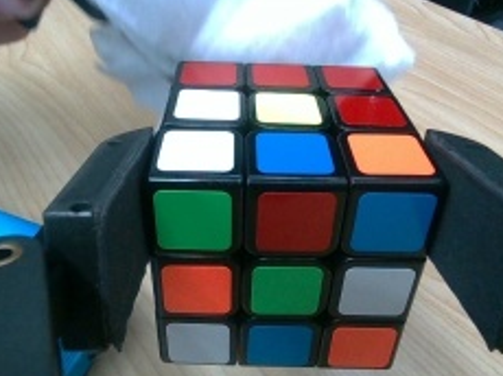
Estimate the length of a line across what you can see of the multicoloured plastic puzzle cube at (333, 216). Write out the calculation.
True span ~ 4.8 cm
Endpoints: (152, 211), (437, 219)
Span in the image = sqrt((437 - 152)**2 + (219 - 211)**2) = 285 px
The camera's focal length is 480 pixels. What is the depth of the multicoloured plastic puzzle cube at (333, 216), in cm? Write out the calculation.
Depth = focal length * true span / span in the image = 480 * 4.8 / 285 = 8.1 cm
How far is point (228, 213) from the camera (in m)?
0.08
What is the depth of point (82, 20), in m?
0.43
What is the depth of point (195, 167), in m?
0.08
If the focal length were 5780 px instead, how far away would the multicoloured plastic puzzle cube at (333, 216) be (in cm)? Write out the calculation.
Depth = focal length * true span / span in the image = 5780 * 4.8 / 285 = 97.3 cm
